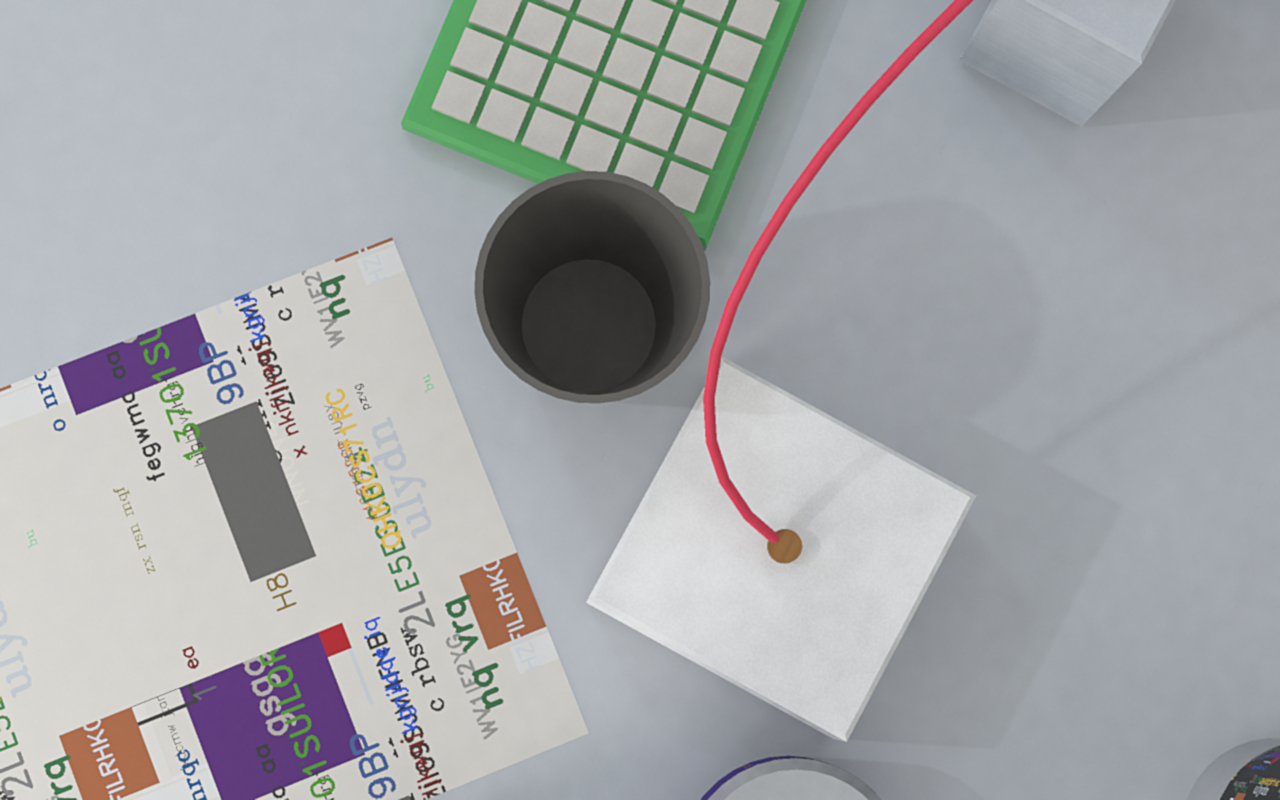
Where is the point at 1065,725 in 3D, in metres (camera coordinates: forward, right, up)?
(0.858, 0.166, -0.127)

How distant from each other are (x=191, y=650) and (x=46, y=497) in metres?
0.082

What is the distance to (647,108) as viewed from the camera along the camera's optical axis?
0.865m

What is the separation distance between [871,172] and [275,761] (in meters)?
0.330

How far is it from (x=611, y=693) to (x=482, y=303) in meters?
0.172

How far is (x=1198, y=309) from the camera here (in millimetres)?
881

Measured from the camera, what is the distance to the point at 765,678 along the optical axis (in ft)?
2.664

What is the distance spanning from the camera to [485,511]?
0.860 m

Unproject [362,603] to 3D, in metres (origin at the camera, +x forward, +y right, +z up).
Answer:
(0.854, -0.108, -0.079)

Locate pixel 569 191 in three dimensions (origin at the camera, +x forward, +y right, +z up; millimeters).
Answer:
(794, -25, 75)

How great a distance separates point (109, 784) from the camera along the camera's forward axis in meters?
0.841

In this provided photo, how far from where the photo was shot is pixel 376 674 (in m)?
0.850

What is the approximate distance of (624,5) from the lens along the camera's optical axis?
2.865 feet

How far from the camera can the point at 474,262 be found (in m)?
0.872

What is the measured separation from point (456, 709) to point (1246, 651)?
12.23 inches

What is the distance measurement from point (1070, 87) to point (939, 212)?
0.072 meters

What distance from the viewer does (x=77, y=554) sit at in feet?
2.794

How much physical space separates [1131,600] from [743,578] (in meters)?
0.163

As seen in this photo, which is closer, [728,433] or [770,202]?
[728,433]
